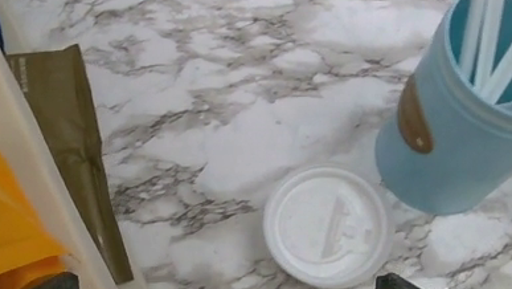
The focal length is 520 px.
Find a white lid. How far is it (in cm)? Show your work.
Pixel: (328, 230)
Edge pixels: (269, 198), (387, 256)
Apparent size = sqrt((387 - 269)^2 + (256 - 198)^2) = 131 px
True size: about 9.6 cm
Depth = focal length * true size / apparent size = 520 * 9.6 / 131 = 38.1 cm
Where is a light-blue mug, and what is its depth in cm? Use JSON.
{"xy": [449, 147], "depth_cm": 33.8}
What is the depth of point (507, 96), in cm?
38.9
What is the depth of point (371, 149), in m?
0.446
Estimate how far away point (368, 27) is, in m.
0.485
